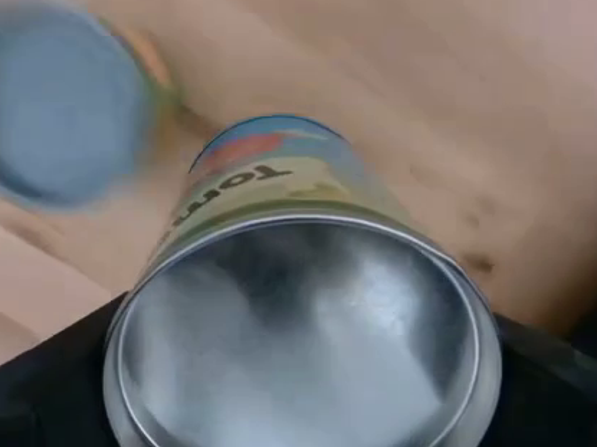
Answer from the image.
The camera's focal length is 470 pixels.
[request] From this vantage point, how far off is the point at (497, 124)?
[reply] The depth is 197 mm.
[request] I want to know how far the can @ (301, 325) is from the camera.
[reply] It's roughly 89 mm from the lens.
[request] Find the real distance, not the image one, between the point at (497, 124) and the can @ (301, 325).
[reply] ~146 mm
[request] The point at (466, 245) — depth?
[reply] Approximately 211 mm.
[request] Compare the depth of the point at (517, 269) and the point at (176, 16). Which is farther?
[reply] My answer is the point at (517, 269).
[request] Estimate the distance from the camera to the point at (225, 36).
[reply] Its depth is about 185 mm.
